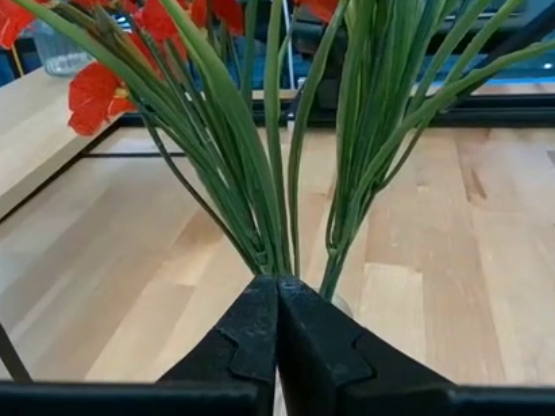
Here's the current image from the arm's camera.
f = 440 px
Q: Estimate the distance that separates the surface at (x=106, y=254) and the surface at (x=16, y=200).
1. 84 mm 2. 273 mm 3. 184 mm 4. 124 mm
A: 3
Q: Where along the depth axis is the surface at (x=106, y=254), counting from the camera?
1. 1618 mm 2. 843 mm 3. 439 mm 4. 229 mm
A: 3
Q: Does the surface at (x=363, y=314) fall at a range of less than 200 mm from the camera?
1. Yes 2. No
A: 2
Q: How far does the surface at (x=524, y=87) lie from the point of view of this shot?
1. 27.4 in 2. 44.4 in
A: 1
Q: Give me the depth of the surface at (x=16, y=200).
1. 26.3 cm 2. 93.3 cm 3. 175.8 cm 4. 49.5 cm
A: 1
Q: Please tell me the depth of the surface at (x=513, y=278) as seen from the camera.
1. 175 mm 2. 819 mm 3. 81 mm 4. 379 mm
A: 4
